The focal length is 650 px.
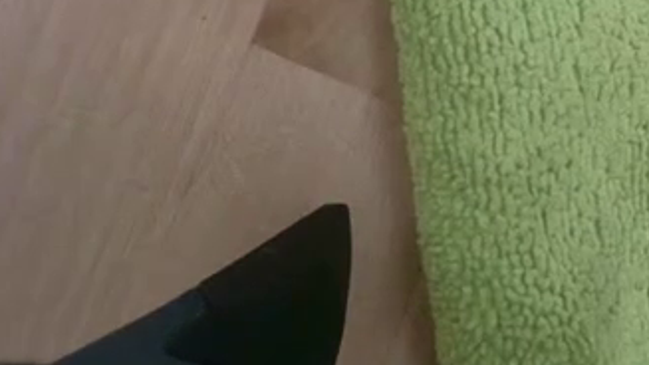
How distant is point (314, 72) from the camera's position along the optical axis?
5.03 inches

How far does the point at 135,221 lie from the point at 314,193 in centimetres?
3.2

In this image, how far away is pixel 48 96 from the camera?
0.12 metres

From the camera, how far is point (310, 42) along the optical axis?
0.13 meters

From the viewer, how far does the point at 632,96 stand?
0.13m

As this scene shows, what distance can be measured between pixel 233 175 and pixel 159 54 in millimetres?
26

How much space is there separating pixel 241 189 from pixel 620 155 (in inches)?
2.99

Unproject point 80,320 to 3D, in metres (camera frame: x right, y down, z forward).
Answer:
(-0.042, 0.024, 0.123)

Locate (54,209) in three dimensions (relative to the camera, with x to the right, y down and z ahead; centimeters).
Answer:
(-4.6, 0.4, 12.2)

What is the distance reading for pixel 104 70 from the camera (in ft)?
0.40

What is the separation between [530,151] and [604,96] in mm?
21

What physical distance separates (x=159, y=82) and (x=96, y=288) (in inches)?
1.51

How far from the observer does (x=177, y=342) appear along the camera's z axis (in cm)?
6.8

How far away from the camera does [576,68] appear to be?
12.3 cm

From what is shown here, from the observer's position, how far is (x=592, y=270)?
122mm

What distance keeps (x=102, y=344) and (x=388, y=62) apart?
8.0 centimetres

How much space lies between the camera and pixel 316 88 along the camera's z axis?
12.8cm

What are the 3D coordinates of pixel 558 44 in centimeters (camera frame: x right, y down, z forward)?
(4.7, -2.7, 12.2)
